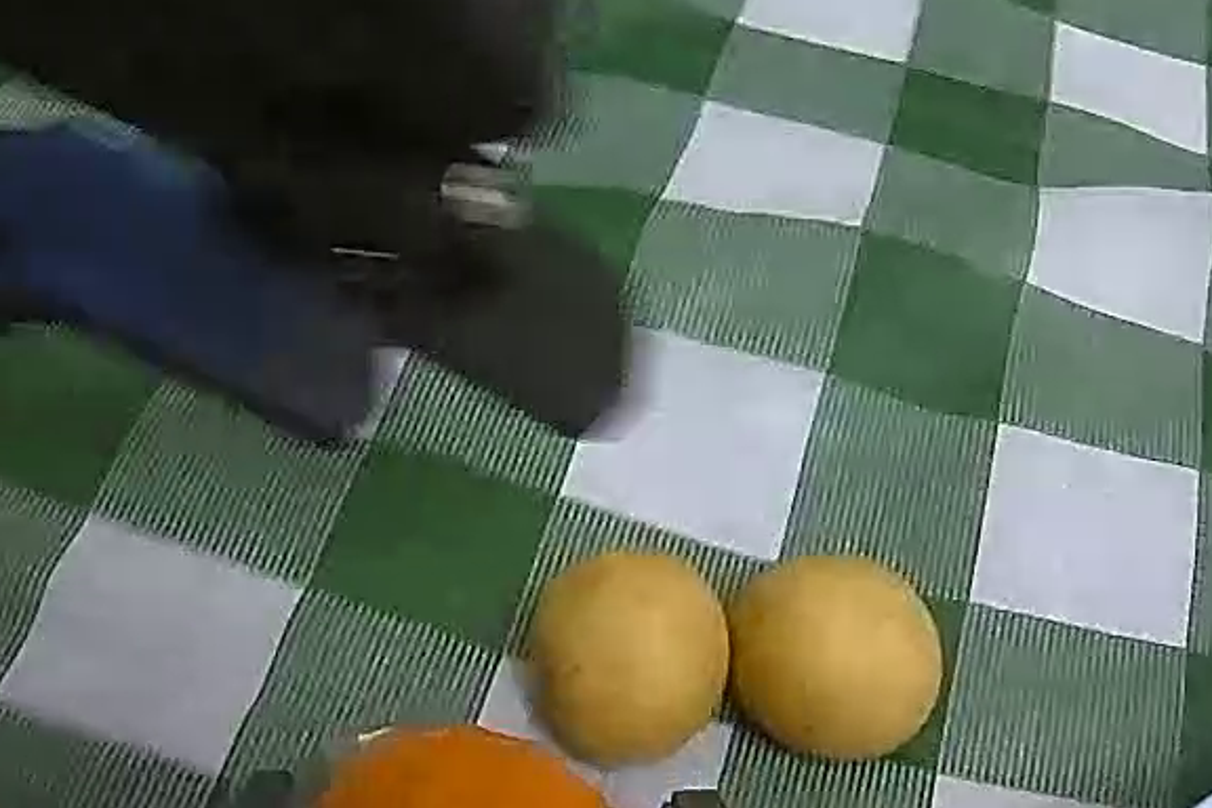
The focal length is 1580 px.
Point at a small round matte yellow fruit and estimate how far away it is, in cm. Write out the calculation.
Position in the image: (832, 640)
Edge pixels: (733, 657), (941, 657)
Apparent size = 941 − 733 = 208 px
Real size ≈ 2.7 cm
Depth = focal length × real size / apparent size = 1580 × 2.7 / 208 = 20.5 cm
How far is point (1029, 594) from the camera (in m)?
0.215
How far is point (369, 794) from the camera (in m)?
0.144
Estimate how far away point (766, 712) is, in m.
0.198
